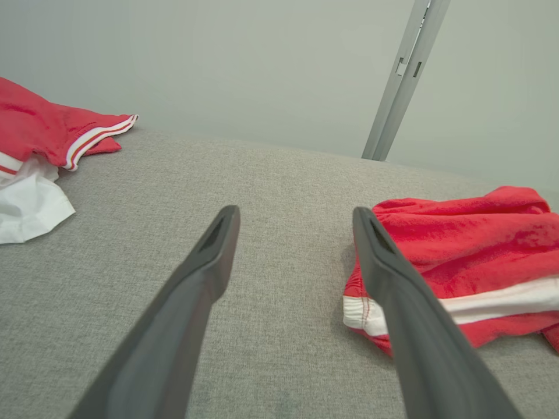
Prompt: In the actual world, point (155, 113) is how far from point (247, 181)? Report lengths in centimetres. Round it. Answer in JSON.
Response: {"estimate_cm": 51}

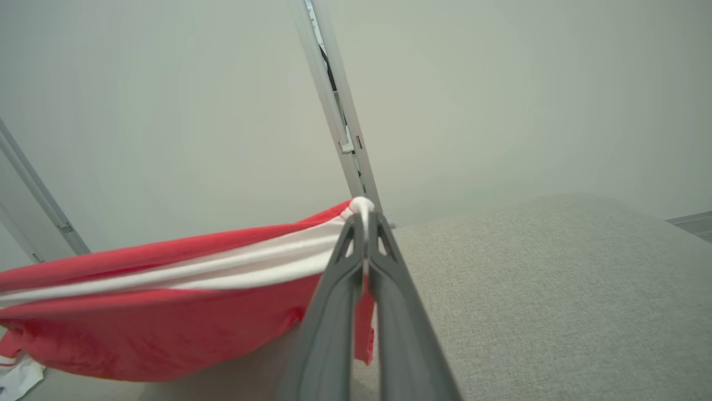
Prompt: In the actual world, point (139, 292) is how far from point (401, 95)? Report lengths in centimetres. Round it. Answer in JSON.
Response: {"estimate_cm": 66}

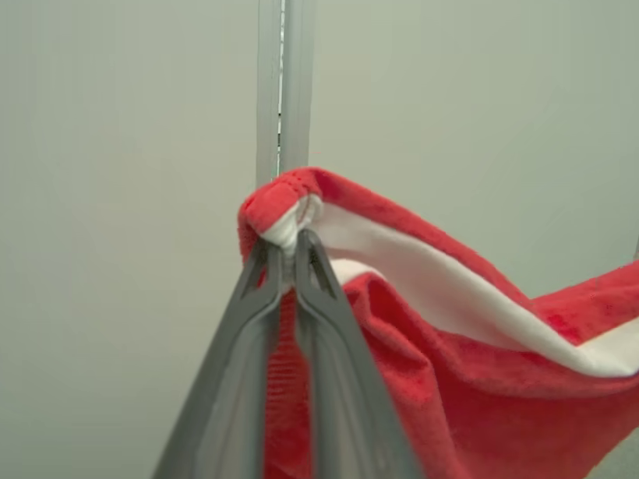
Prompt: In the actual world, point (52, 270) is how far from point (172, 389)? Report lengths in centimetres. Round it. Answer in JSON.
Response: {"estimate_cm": 21}

